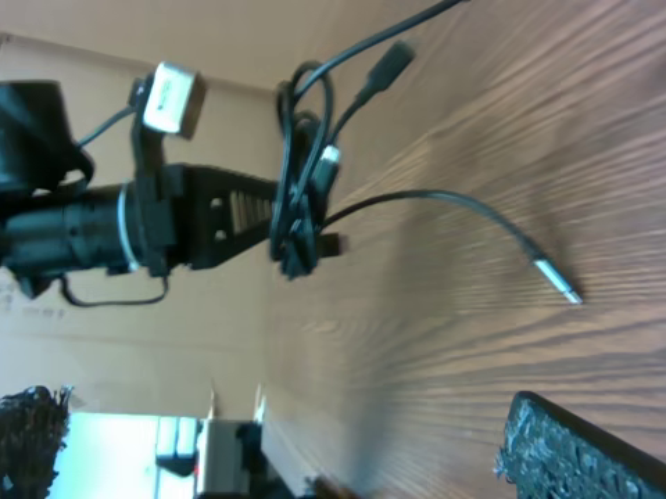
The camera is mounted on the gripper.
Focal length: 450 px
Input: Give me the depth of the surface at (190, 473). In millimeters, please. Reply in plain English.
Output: The distance between the lens and the surface at (190, 473) is 1437 mm.
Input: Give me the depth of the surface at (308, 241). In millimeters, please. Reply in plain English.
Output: The distance between the lens and the surface at (308, 241) is 249 mm.
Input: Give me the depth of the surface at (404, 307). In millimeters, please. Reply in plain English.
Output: The distance between the lens and the surface at (404, 307) is 417 mm.
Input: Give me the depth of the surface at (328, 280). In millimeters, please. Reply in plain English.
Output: The distance between the lens and the surface at (328, 280) is 628 mm.
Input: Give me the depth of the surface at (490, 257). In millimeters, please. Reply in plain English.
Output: The distance between the lens and the surface at (490, 257) is 310 mm.
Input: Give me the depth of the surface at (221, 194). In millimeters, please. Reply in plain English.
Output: The distance between the lens and the surface at (221, 194) is 279 mm.
